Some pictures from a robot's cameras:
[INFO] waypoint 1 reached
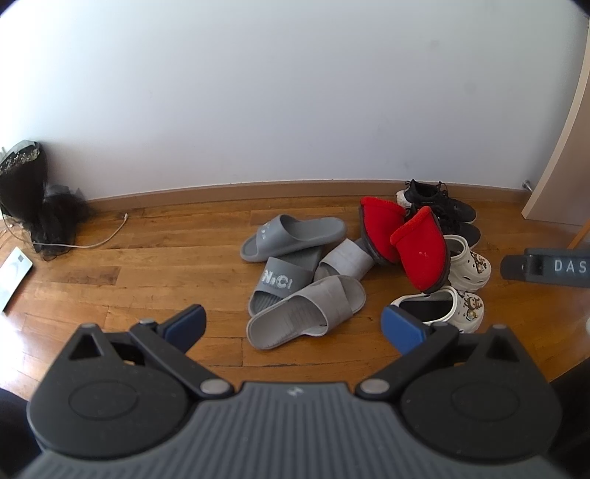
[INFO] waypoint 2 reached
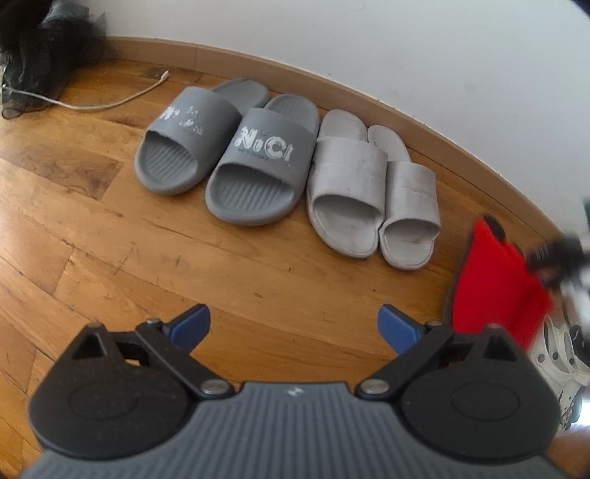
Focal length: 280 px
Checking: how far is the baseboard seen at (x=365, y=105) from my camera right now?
Approx. 17.6 in

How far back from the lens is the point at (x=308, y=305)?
Approx. 11.8 in

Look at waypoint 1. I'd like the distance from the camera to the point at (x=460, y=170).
Approx. 32.0 in

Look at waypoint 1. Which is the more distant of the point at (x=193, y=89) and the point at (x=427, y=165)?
The point at (x=427, y=165)

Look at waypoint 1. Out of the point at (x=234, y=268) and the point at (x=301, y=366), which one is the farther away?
The point at (x=234, y=268)

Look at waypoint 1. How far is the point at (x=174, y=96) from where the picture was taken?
Approx. 24.7 in

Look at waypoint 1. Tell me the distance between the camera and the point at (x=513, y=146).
Approx. 28.5 in

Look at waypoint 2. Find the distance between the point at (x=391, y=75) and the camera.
Approx. 15.5 in

